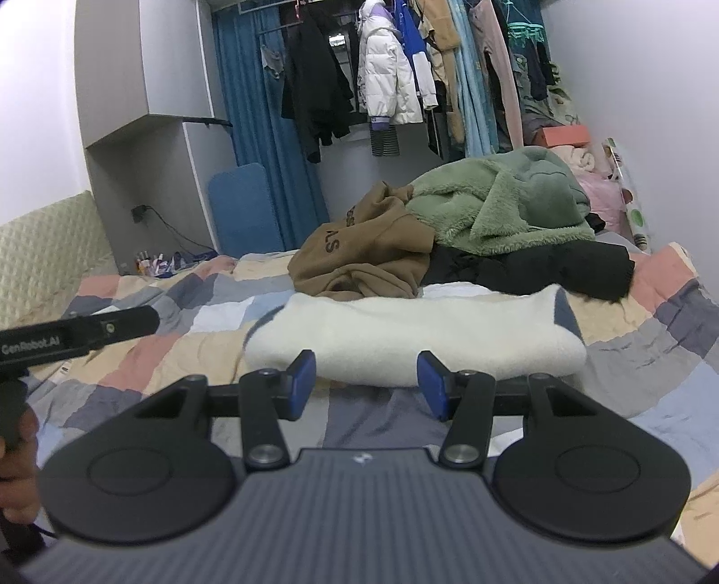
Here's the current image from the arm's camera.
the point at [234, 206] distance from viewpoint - 69.8 in
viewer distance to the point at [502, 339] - 15.5 in
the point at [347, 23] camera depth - 67.8 in
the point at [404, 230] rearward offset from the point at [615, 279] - 9.7 in
